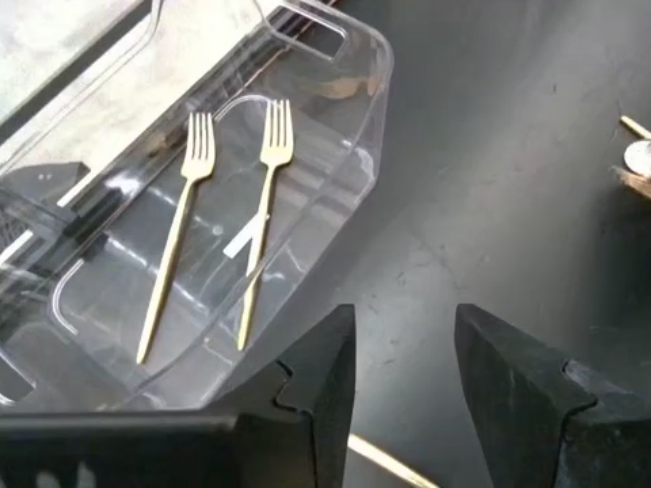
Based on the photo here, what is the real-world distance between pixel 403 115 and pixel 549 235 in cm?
14.7

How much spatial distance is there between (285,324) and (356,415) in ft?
0.24

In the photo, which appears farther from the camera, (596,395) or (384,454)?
(384,454)

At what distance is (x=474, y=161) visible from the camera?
32.3 centimetres

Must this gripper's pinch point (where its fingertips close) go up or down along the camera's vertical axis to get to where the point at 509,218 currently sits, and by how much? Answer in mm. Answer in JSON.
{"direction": "up", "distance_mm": 38}

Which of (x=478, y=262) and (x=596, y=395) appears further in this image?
(x=478, y=262)

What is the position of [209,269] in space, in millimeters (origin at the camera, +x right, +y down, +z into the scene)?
(-81, 18, 318)

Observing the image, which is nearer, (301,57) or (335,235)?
(335,235)

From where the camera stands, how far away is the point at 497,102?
13.43 inches

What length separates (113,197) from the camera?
347 mm

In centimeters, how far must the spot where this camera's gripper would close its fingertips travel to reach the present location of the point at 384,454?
18.1

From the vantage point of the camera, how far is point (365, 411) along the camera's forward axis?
267mm

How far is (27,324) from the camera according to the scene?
0.33 meters

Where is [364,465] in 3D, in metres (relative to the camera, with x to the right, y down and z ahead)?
(0.023, 0.131, 0.255)

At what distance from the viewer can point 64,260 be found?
33.6 cm

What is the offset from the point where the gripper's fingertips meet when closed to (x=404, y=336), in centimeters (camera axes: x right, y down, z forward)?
(3.1, 4.0, 17.3)

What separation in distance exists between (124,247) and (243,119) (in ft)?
0.44

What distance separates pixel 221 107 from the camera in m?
0.37

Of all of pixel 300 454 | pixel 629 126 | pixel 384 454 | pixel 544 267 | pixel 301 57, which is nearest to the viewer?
pixel 300 454

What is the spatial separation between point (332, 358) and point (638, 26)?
43.5cm

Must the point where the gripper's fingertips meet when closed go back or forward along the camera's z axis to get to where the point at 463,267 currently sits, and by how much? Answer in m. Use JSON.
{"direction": "forward", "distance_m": 0.184}

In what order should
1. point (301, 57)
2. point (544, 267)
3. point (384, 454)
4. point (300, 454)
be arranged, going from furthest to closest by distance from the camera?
point (301, 57) → point (544, 267) → point (384, 454) → point (300, 454)

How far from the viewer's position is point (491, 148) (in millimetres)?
326

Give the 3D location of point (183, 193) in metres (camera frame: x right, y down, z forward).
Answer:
(-0.105, -0.038, 0.340)

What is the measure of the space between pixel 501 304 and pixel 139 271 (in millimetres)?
254

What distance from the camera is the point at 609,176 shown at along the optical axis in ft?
0.99

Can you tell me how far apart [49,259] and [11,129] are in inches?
61.50
